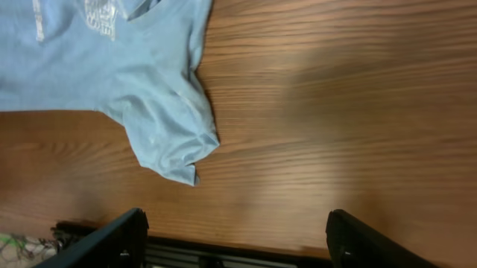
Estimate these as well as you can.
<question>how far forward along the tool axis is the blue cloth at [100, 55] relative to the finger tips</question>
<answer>About 31.0 centimeters.</answer>
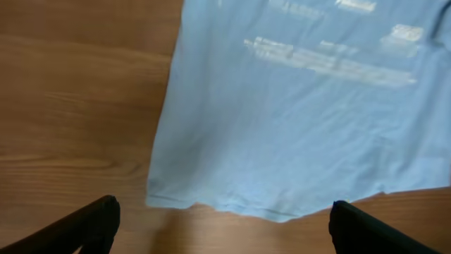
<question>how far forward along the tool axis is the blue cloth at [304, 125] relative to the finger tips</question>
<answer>About 24.4 centimeters.</answer>
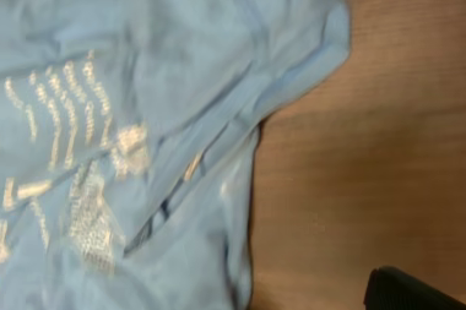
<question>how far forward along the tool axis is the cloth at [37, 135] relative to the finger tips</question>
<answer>About 27.6 centimeters.</answer>
